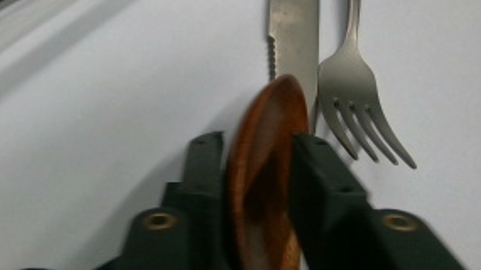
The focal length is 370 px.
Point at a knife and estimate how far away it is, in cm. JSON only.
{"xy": [292, 41], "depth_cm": 14.2}
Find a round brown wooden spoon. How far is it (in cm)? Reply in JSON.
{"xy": [275, 118], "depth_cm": 9.8}
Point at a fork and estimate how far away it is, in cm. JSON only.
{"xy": [346, 80], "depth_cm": 13.5}
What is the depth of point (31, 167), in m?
0.110
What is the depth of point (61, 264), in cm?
9.9
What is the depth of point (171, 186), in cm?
8.2
